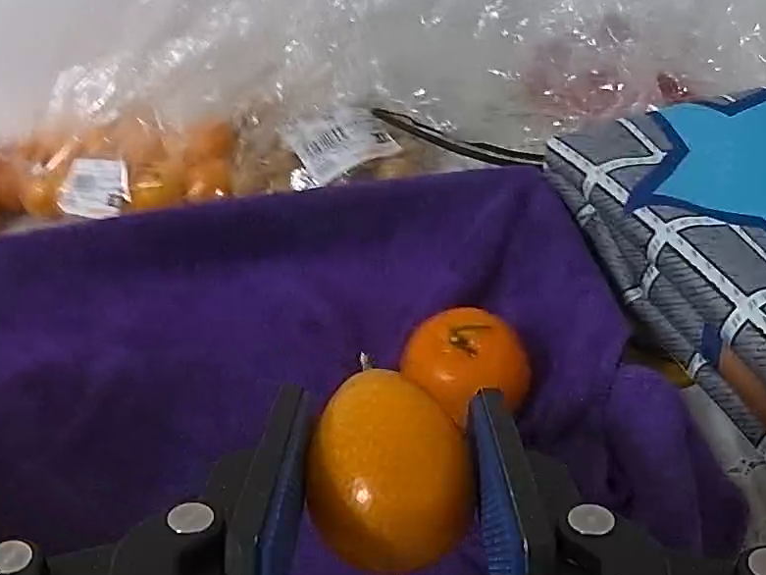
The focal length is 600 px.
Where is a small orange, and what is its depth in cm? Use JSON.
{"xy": [463, 352], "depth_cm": 18.3}
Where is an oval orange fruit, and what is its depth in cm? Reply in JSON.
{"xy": [391, 481], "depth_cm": 9.3}
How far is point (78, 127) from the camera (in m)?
0.371
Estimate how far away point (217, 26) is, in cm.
36.6
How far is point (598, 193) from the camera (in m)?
0.228
